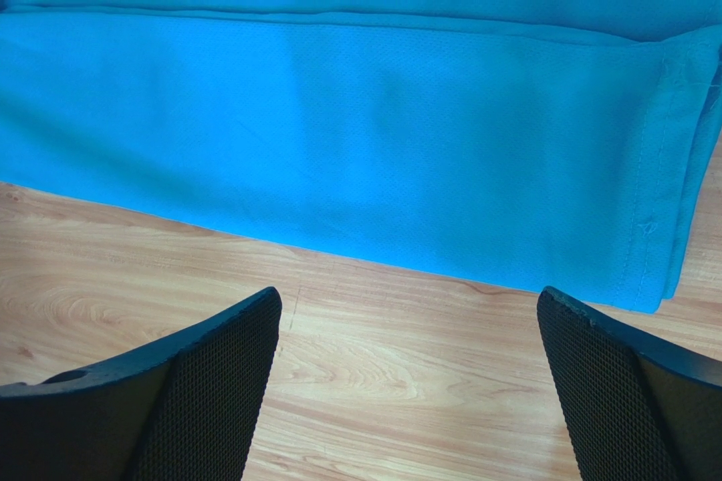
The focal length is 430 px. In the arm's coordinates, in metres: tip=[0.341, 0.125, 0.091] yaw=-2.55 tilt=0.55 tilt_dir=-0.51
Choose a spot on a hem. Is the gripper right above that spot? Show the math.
Hem: pixel (648, 196)
Spot straight below the gripper: (453, 216)
Error right in the image ~ 0.087 m
Error up in the image ~ 0.016 m
Image right, in the arm's axes = (cos(yaw), sin(yaw)) = (cos(-2.55), sin(-2.55)) = (-0.830, -0.558)
Image up, in the arm's axes = (-sin(yaw), cos(yaw)) = (0.558, -0.830)
Move = error right * image right + error up * image up = 0.087 * (-0.830, -0.558) + 0.016 * (0.558, -0.830) = (-0.063, -0.062) m
Goal = tip + move = (0.341, 0.125) + (-0.063, -0.062) = (0.278, 0.063) m
Length of the move = sqrt((-0.063)**2 + (-0.062)**2) = 0.088 m
Lined up (within 0.02 m)? 0.088 >= 0.02, so no
